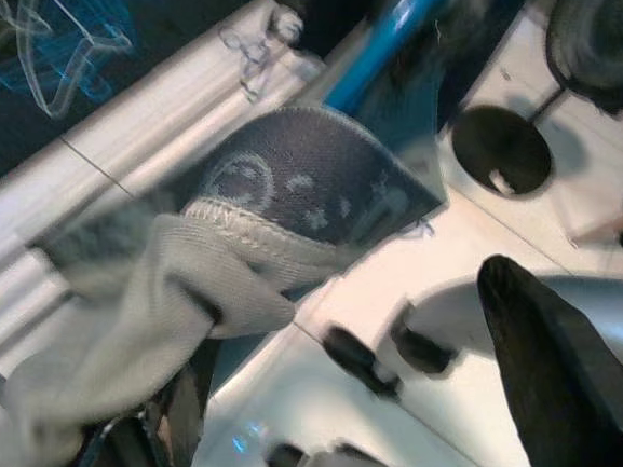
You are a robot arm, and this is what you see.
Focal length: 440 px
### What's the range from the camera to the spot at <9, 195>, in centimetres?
85.0 centimeters from the camera.

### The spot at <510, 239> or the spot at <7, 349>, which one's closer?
Looks like the spot at <7, 349>.

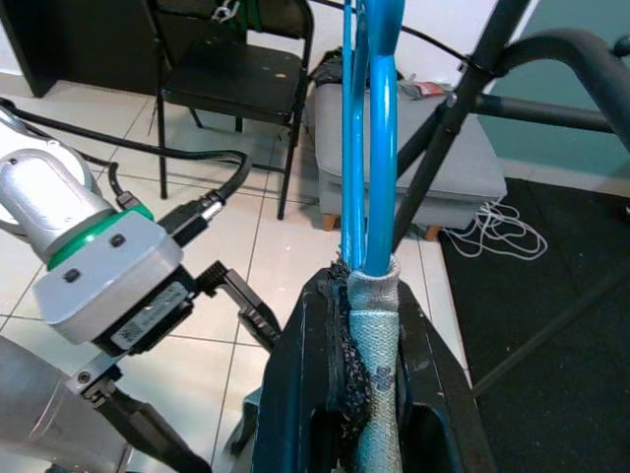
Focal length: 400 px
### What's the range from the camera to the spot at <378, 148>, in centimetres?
6.5 centimeters from the camera.

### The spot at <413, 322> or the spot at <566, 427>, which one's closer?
Looks like the spot at <413, 322>.

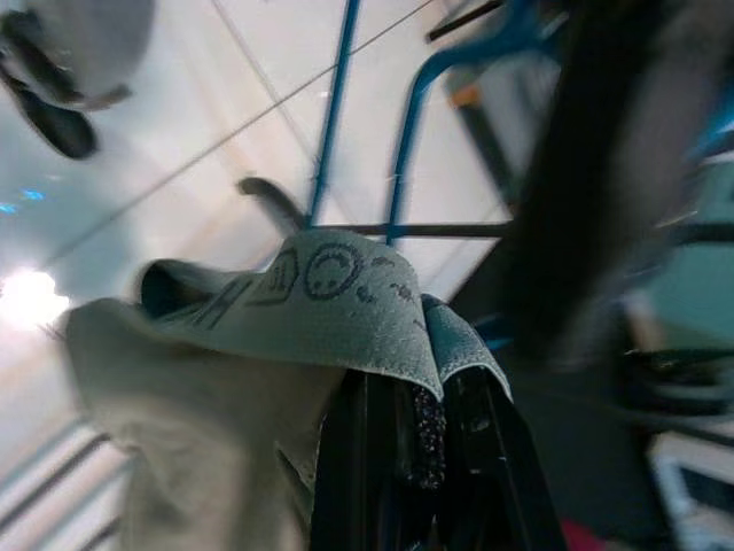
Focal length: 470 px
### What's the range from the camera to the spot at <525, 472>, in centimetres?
6.7 centimeters from the camera.

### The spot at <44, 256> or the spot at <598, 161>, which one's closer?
Looks like the spot at <598, 161>.

